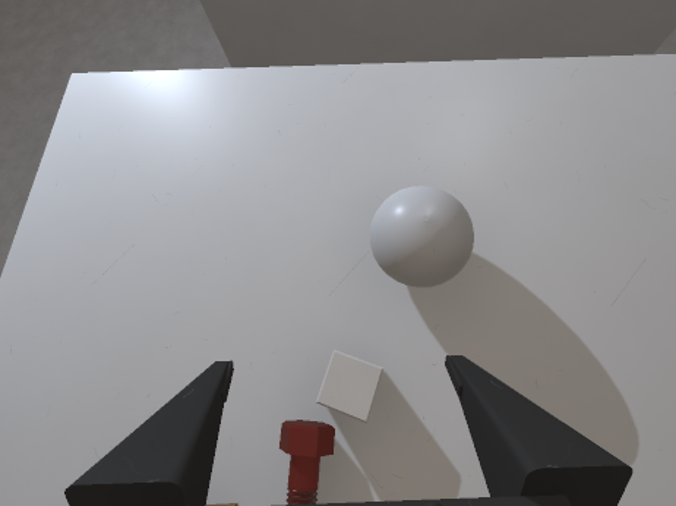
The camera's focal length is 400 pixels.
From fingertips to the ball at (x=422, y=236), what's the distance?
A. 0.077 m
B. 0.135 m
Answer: A.
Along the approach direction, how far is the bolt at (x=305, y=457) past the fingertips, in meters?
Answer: 0.020 m.
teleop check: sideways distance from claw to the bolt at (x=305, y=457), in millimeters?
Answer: 16 mm to the left.
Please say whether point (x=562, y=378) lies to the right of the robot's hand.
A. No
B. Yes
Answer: B.
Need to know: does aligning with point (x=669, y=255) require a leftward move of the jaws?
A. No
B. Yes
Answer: A.
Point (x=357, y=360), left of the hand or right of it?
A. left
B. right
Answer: B.
